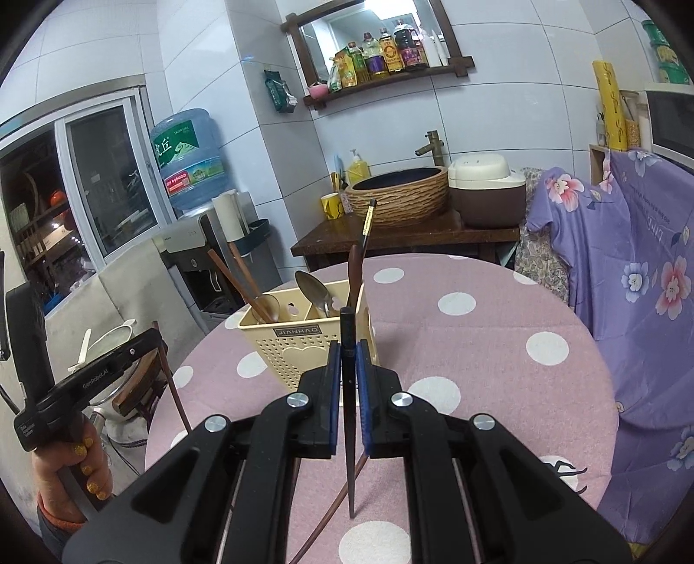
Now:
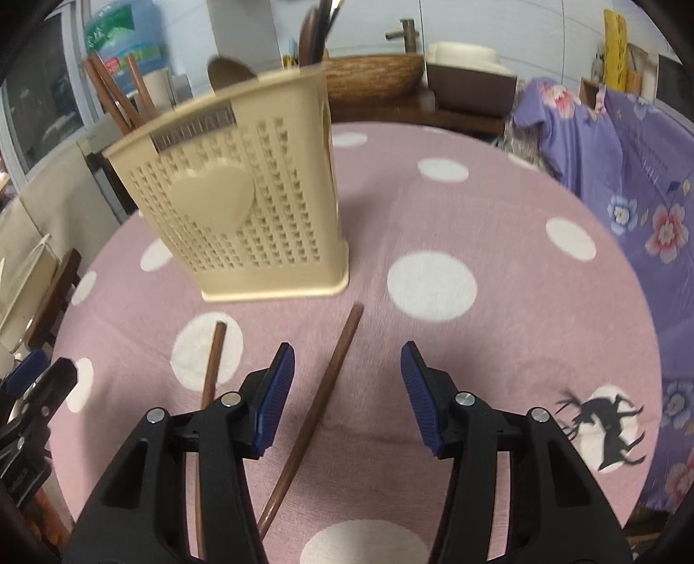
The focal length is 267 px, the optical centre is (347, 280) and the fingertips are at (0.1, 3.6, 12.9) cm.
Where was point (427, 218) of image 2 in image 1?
[439, 349]
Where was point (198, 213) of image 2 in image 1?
[298, 364]
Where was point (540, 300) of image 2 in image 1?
[505, 402]
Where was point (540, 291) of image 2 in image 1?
[507, 396]
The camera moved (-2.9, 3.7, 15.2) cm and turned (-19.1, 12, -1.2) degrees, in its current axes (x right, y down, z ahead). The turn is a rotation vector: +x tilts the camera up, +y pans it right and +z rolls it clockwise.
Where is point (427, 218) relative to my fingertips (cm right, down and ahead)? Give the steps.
Match in image 1: (439, 349)
Lens distortion: small
Without the rotation = (439, 349) rotated by (19.1, -12, 1.2) degrees = (377, 258)
Shift in x = 377 - 427 = -50 px
Pixels from centre = 377 - 347 = 30 px
Depth = (focal length * move right - pixels from centre * move ahead) / shift = (267 * (-2.9) - 30 * 15.2) / (-50) = (-774.3 - 456) / (-50) = -1230.3 / (-50) = 24.6 cm
Right of the camera: about 7.7 cm
Down from the camera: about -6.0 cm
From the fingertips = (right, down, depth) - fingertips = (7.7, -6.0, 24.6) - (0.1, 3.6, 12.9) = (7.6, -9.6, 11.7) cm
Between the fingers? no
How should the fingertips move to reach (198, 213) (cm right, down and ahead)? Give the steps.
Match in image 1: (298, 364)
Lens distortion: too large to triangulate
Depth: about 14.1 cm
Right of the camera: about -9.1 cm
Down from the camera: about -4.1 cm
From the fingertips = (right, down, depth) - fingertips = (-9.1, -4.1, 14.1) - (0.1, 3.6, 12.9) = (-9.2, -7.7, 1.2) cm
Between the fingers? no
